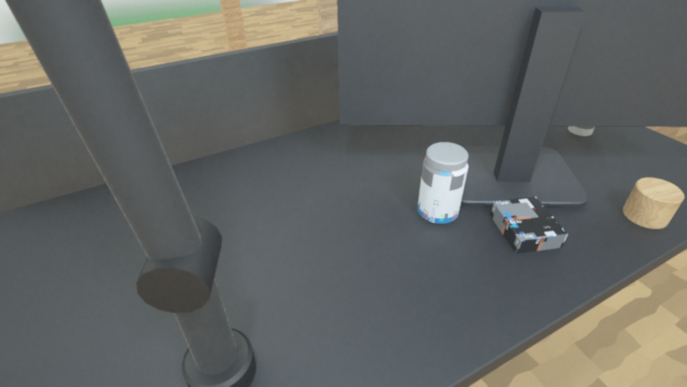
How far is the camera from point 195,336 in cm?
37.2

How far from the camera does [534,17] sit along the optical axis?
55.6 cm

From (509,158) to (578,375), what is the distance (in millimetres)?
936

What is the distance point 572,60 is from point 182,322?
60.6cm

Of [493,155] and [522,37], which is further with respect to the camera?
[493,155]

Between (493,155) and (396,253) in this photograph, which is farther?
(493,155)

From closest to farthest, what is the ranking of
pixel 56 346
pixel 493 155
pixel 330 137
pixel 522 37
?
pixel 56 346, pixel 522 37, pixel 493 155, pixel 330 137

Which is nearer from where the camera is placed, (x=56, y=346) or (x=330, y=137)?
(x=56, y=346)

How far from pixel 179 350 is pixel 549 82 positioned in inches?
23.49

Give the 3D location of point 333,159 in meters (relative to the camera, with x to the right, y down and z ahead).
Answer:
(-0.019, -0.064, 0.779)

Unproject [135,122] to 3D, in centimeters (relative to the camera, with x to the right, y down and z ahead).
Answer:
(-12.6, -4.3, 25.2)

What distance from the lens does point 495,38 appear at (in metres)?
0.581

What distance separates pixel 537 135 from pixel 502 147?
0.181ft

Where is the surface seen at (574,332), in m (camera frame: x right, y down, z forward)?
(0.754, 0.454, 1.355)

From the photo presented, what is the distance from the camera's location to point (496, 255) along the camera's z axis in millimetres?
581

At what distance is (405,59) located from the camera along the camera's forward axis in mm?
604

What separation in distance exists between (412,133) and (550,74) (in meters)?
0.308

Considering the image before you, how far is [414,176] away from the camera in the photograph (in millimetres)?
731

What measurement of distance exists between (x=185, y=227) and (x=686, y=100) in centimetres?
73.0

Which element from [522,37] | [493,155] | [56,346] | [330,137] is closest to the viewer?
[56,346]

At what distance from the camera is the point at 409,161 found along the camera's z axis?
769mm

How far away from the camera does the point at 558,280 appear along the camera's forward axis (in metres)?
0.544

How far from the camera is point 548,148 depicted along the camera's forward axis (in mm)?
779
